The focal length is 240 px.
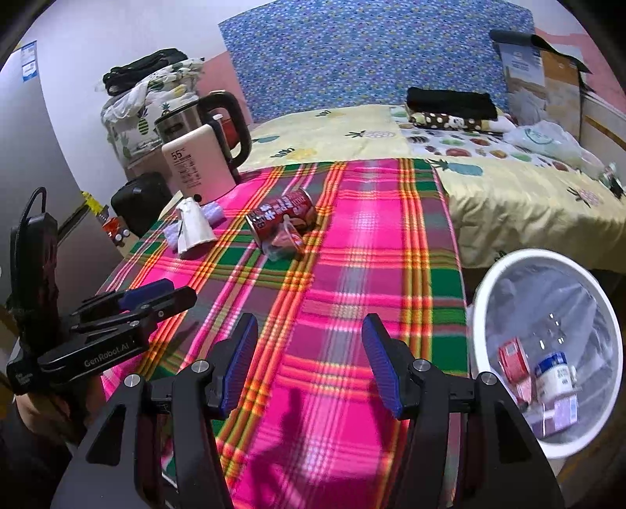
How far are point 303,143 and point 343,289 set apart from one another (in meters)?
0.795

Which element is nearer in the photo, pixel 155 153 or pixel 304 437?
pixel 304 437

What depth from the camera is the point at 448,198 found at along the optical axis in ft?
1.437

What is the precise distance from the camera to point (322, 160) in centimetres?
69.5

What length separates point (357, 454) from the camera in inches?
5.03

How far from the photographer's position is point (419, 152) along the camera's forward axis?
63.2 centimetres

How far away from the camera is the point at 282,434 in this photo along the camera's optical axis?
149 mm

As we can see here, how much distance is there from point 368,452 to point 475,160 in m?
0.754

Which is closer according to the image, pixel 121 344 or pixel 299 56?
pixel 121 344

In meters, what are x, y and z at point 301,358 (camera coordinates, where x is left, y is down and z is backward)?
(0.004, 0.085, -0.197)

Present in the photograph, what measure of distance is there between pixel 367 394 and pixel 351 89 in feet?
4.731

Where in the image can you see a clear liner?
(547, 344)

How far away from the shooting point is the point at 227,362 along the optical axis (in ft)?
0.264

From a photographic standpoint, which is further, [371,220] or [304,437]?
[371,220]

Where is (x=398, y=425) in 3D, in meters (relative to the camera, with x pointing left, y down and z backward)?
(-0.068, 0.120, -0.137)

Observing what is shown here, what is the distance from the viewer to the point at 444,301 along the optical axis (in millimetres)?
201

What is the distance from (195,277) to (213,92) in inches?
14.15

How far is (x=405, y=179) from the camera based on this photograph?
1.221 ft
